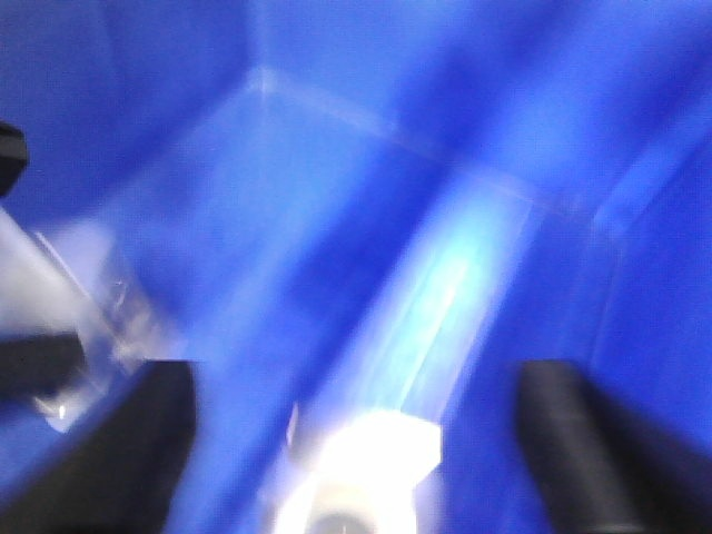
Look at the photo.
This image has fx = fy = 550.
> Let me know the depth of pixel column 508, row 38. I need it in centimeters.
33.9
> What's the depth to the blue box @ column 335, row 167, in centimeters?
39.1
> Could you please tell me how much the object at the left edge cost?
Sorry, I can't tell its price from a photo.
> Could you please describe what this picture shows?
This is a blurry close-up of the inside of a blue container, with a bright white object at the bottom, a partly visible pale and black object at the left, and dark gripper fingers in the lower corners.
